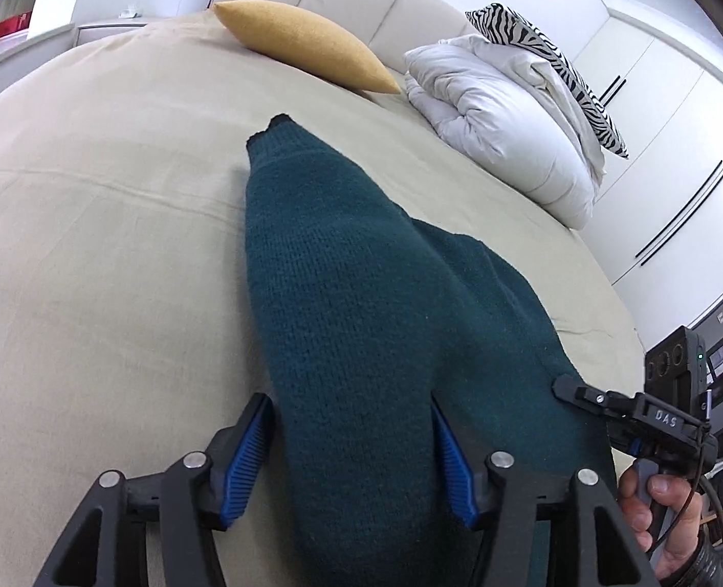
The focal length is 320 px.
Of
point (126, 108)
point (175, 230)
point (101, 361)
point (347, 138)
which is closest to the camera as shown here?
point (101, 361)

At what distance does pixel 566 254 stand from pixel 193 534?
0.768 m

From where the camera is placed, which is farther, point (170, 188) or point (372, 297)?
point (170, 188)

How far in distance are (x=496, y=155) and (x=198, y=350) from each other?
2.220 ft

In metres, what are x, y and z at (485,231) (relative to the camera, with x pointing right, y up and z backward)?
(0.152, 0.077, -0.359)

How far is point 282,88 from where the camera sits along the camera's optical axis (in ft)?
1.168

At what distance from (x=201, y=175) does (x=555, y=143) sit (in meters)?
0.760

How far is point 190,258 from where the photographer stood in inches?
4.88

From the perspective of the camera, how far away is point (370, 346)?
9.7 centimetres

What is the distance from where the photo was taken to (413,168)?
363 mm

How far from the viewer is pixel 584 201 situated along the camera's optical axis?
2.378 ft

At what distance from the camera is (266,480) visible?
86mm

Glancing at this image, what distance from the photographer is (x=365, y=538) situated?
70 mm

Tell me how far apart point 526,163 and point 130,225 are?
0.731 metres

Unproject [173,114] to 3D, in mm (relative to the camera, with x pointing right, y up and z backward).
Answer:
(-153, 153, -196)

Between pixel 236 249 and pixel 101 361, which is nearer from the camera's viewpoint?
pixel 101 361

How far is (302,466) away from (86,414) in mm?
74

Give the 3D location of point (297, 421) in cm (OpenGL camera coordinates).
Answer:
(-1.9, -3.8, -8.6)

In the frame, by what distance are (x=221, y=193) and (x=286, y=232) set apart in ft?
0.240

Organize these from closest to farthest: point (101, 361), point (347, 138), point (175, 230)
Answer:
point (101, 361) < point (175, 230) < point (347, 138)

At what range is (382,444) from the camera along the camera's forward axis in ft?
0.278

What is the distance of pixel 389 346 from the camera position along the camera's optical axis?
0.099m

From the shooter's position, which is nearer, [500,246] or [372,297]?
[372,297]
